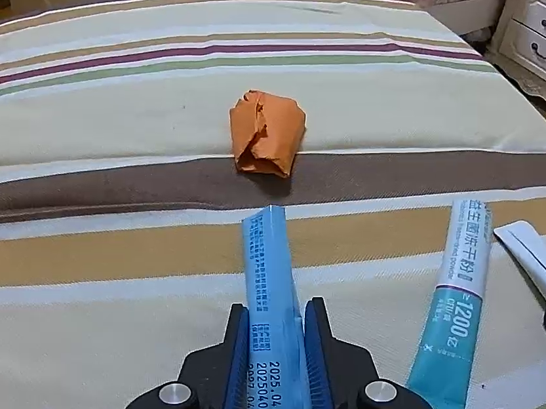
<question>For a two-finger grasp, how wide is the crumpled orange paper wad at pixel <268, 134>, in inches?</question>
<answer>1.3in.</answer>
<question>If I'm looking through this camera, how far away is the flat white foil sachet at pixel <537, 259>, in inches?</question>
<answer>5.9in.</answer>
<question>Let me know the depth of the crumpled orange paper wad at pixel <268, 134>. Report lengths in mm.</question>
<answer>174mm.</answer>
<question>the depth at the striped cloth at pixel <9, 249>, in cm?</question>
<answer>13.9cm.</answer>
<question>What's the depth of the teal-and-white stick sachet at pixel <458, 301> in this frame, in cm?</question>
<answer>13.1cm.</answer>
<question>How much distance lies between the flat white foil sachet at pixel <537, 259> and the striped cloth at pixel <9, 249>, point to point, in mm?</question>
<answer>224mm.</answer>
